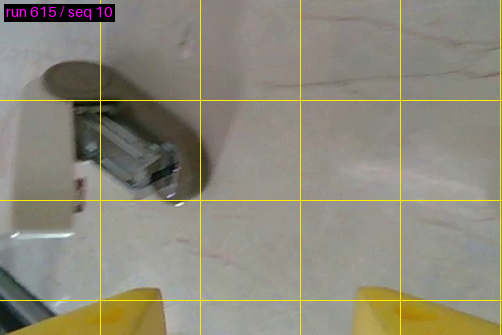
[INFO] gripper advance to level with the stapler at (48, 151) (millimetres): 60
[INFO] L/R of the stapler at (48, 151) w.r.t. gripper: left
